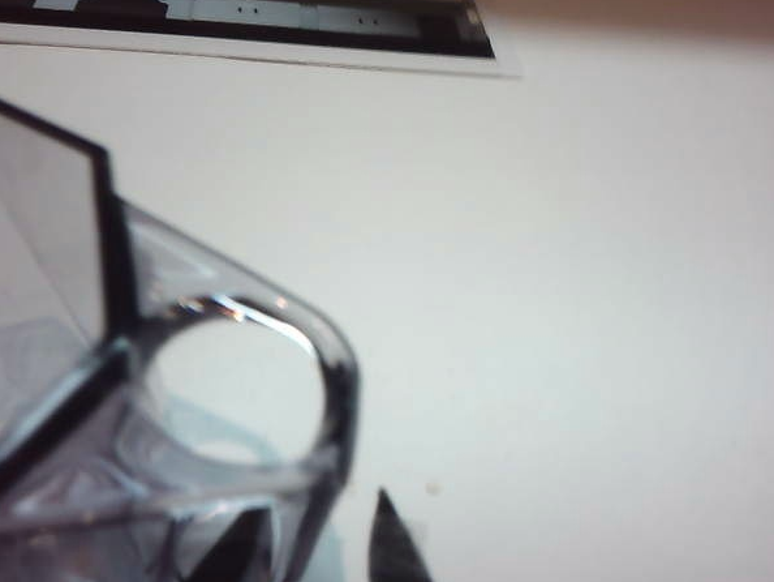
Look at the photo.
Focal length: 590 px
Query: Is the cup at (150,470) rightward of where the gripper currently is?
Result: No
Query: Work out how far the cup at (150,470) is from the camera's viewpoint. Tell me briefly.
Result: 16.6 cm from the camera.
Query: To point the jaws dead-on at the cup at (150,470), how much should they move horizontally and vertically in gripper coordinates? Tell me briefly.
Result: Shift 5.6 cm left and 4.9 cm down.
